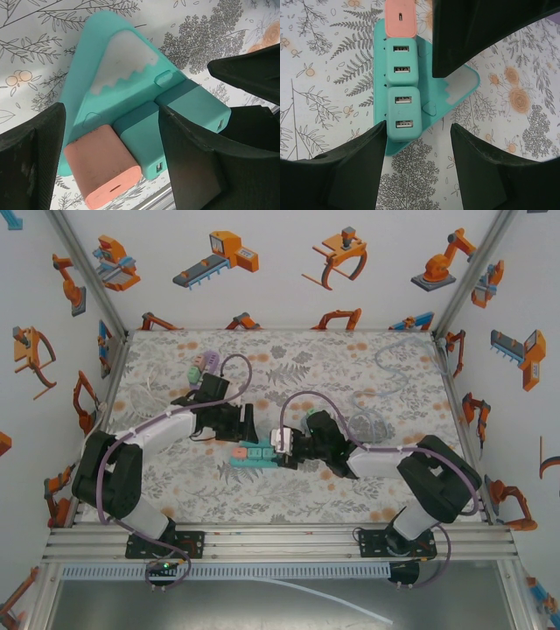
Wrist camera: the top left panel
Question: Current distance from fingertips to the salmon plug at pixel [103, 167]? Report lengths in millimeters. Digits only.
Answer: 40

